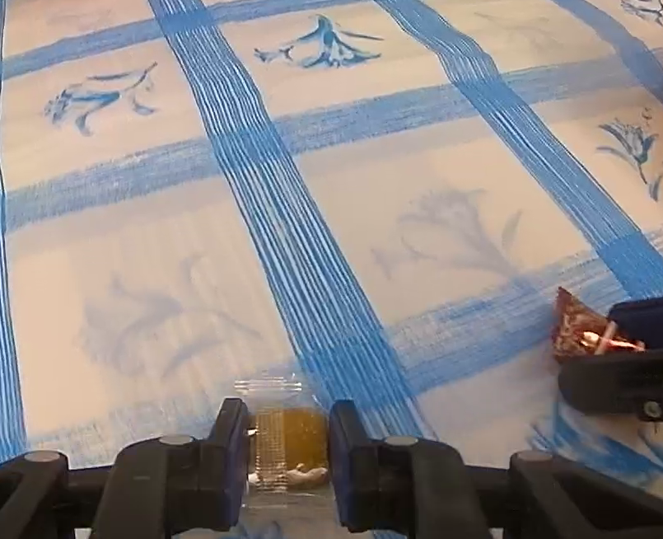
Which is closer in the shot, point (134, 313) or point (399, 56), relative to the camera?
point (134, 313)

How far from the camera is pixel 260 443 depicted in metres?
0.14

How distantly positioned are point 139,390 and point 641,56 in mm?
326

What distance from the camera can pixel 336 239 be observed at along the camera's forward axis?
8.63 inches

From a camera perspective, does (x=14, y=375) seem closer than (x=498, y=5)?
Yes

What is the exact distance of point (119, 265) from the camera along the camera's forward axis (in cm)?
20.6

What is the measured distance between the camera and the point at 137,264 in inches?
8.14

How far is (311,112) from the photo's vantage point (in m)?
0.26

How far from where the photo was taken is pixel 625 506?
0.08m

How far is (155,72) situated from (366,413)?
19.3 cm

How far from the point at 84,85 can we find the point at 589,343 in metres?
0.24

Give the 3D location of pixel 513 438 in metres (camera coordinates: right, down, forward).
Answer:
(0.055, 0.050, 0.174)

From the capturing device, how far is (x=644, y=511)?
75 millimetres

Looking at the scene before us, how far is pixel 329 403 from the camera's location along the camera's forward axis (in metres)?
0.18

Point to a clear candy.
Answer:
[282,454]

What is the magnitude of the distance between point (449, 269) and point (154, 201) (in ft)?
0.36

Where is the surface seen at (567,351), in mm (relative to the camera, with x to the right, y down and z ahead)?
(72, 25, 176)

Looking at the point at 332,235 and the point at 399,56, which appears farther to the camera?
the point at 399,56

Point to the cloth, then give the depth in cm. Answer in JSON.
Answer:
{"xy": [144, 205], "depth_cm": 22.4}
